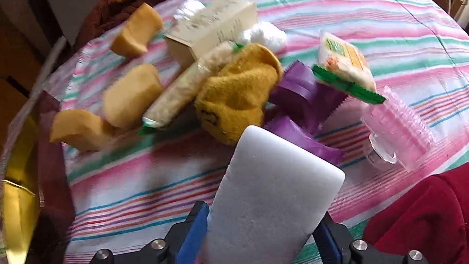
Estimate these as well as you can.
If x runs from the photo's left edge rightward, is the green-edged snack packet at (325, 76)'s x minus the mustard-yellow sock at (230, 101)'s x positive? -> yes
Which side of the mustard-yellow sock at (230, 101) is the midpoint between the mustard-yellow sock at (230, 101) and the green-edged snack packet at (325, 76), left or right? -> right
